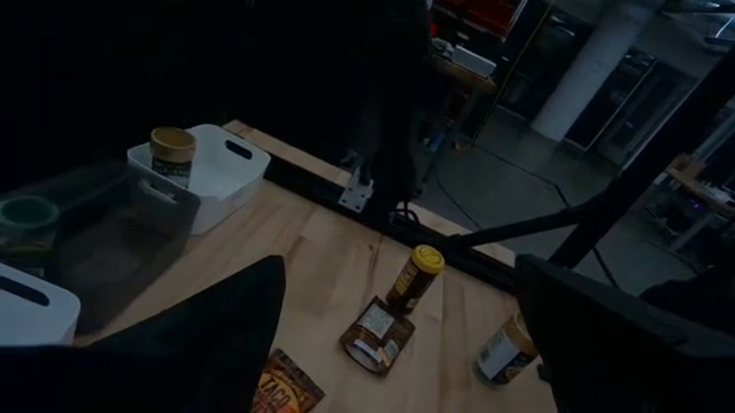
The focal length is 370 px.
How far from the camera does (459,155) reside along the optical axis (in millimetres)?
4119

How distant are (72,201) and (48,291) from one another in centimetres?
22.0

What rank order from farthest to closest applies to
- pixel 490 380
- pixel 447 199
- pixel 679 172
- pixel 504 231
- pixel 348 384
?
pixel 679 172 > pixel 447 199 > pixel 504 231 > pixel 490 380 > pixel 348 384

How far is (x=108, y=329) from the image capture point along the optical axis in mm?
395

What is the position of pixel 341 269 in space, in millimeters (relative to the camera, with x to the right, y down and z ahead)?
(-47, 98, 620)

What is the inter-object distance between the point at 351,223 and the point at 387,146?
0.591 feet

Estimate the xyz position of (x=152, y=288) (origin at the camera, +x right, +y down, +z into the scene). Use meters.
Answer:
(-0.268, 0.096, 0.454)

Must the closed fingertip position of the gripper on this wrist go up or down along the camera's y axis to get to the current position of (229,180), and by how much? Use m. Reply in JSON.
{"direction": "up", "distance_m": 0.072}

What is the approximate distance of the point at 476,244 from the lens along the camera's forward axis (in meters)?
0.734

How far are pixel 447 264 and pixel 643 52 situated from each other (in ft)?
19.217

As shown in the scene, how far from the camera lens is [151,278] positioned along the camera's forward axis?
17.74 inches

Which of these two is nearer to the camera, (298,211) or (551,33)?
(298,211)

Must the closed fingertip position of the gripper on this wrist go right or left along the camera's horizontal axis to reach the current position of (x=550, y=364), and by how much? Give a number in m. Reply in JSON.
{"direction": "right", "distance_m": 0.034}

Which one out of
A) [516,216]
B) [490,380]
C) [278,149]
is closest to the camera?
[490,380]

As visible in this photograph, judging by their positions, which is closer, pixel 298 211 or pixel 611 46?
pixel 298 211

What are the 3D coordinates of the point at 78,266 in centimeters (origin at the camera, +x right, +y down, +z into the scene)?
(-34.7, 6.7, 43.8)

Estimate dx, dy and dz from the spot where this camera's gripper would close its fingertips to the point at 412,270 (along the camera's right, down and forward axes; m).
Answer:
(0.053, 0.069, 0.438)

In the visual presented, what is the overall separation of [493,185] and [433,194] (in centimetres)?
102.9

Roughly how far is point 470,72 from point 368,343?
2.342m

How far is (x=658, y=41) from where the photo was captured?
479.4cm

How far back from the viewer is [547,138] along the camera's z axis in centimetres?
552.6

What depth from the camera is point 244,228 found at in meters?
0.605

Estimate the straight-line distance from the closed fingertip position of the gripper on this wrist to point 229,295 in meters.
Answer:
0.051

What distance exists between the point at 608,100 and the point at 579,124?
0.468 meters

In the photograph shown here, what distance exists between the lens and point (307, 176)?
0.787 m

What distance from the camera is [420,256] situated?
0.544 metres

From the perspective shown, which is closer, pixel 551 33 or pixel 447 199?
pixel 447 199
